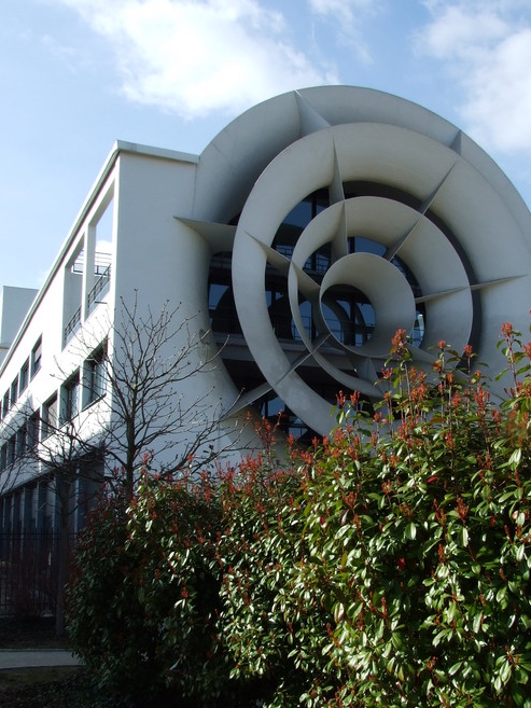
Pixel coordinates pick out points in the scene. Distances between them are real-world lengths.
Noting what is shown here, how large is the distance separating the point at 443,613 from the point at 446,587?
0.45 feet

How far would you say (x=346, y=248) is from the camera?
25715 mm

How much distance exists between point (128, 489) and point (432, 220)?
21509 millimetres

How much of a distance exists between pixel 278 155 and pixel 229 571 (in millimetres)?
18690

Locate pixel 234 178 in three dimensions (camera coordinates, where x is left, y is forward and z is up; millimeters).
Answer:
(968, 26149, 5539)

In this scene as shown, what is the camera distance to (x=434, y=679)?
4.10 m

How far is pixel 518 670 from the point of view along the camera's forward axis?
3.61m

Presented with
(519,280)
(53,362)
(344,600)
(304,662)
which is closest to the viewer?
(344,600)

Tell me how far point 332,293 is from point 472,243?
17.7ft

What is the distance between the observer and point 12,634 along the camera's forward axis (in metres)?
16.6

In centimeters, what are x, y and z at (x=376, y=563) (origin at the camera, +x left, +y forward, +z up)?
(-60, 426, -113)

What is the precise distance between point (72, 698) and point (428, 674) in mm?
6505

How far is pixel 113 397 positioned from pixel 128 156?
8428 millimetres

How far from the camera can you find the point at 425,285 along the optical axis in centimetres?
2855

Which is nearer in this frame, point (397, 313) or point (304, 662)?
point (304, 662)

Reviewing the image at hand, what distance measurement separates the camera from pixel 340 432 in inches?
199

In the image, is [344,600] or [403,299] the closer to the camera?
[344,600]

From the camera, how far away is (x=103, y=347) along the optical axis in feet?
82.4

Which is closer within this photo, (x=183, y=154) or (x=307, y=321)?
(x=183, y=154)

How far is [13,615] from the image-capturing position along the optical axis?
58.7 feet

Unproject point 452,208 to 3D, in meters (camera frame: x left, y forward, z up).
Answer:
(-6.69, 28.85, 5.16)

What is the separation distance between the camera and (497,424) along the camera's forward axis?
4.23 meters

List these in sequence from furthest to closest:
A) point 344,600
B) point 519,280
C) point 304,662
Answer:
point 519,280 > point 304,662 > point 344,600
